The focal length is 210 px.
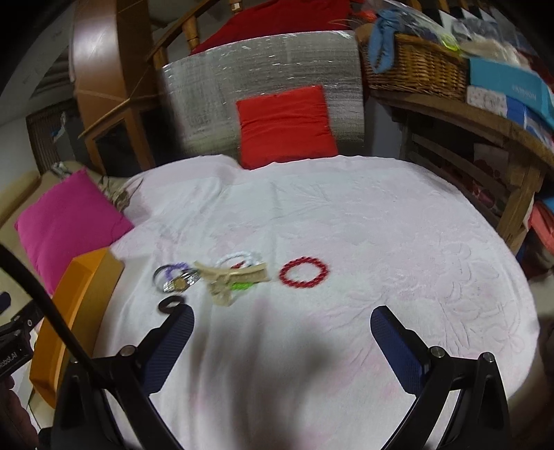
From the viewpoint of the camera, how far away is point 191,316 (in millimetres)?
104

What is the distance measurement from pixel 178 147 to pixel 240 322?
1116 mm

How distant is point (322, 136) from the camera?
78.2cm

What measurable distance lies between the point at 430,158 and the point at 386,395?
1106 mm

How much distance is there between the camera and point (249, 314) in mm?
275

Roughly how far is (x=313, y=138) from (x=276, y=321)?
0.748 meters

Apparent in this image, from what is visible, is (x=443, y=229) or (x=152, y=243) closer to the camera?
(x=443, y=229)

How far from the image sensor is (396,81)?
0.473 m

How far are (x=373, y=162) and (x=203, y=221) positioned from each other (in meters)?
0.552

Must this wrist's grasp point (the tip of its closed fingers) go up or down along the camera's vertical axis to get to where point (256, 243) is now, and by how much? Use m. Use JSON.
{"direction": "up", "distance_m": 0.036}

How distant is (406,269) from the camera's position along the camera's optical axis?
11.35 inches

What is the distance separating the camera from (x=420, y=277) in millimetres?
272

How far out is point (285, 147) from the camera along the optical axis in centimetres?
78.4

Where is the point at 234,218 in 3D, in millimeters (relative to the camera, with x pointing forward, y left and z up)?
(459, 101, 56)

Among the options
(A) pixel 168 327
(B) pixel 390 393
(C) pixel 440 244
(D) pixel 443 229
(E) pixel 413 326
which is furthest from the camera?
(D) pixel 443 229

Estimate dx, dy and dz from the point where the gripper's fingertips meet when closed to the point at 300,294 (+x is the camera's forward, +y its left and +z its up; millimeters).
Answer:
(159, -26, -34)

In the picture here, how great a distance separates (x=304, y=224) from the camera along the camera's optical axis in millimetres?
391

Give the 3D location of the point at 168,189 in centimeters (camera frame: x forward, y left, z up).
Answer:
(63.0, 37.6, 18.1)

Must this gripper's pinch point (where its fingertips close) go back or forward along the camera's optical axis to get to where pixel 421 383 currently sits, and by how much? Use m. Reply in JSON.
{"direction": "back", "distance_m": 0.077}

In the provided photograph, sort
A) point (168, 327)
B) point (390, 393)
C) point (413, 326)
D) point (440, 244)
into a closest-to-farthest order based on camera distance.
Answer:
point (168, 327) < point (390, 393) < point (413, 326) < point (440, 244)

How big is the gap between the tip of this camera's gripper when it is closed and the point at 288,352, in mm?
135

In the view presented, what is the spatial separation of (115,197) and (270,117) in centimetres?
70.3

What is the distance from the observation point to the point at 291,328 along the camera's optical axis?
0.829 feet

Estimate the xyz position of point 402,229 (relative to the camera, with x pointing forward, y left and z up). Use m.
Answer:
(0.355, -0.231, 0.027)

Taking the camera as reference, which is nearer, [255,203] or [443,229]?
[443,229]

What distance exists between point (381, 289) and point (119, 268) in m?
0.511

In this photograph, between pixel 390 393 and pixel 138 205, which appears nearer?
pixel 390 393
